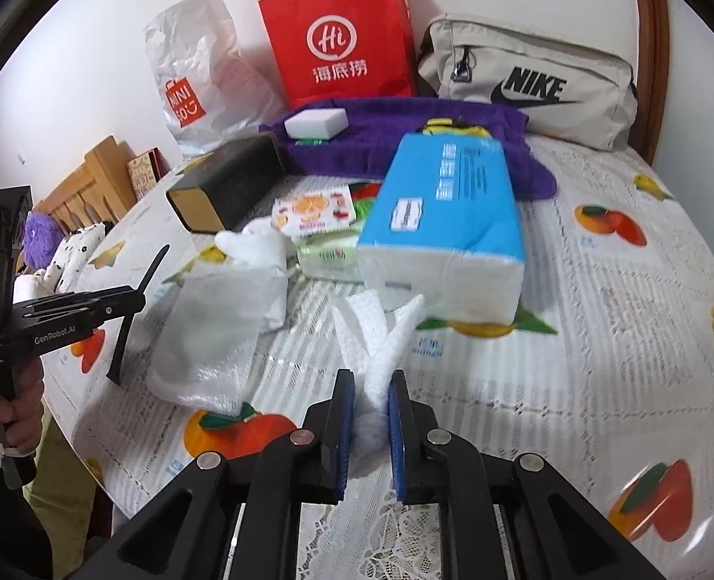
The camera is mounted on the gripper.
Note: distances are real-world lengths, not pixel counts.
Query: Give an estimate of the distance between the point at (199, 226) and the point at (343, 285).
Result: 0.196 meters
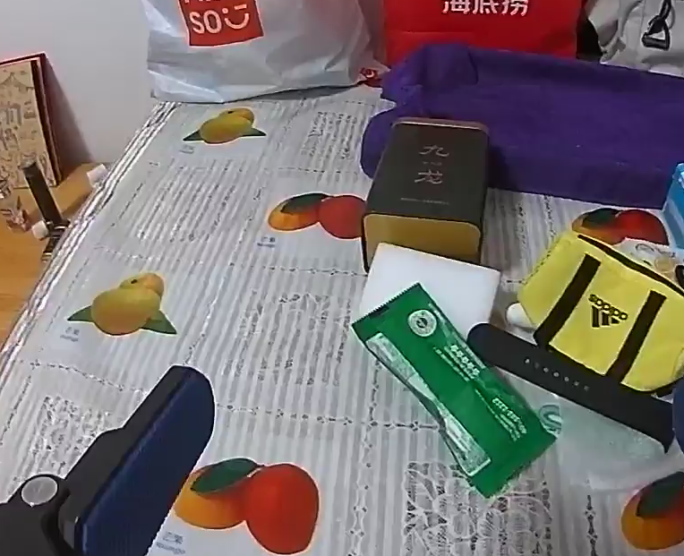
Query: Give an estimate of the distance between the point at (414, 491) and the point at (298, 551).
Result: 0.071 meters
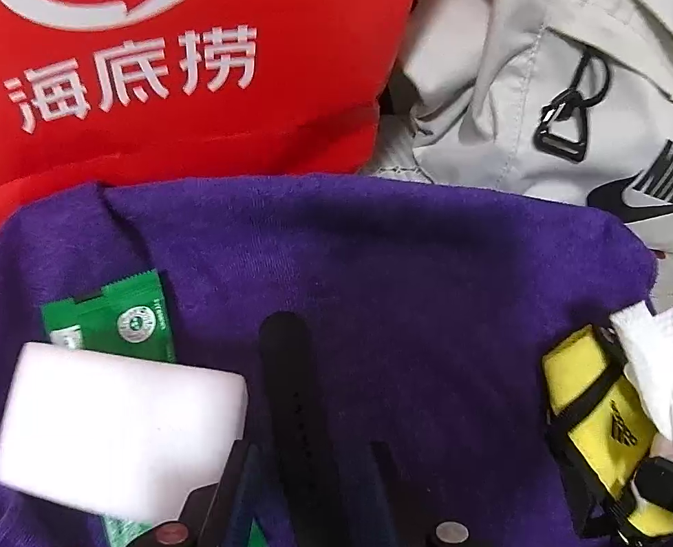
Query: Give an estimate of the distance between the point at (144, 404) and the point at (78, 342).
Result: 0.063 meters
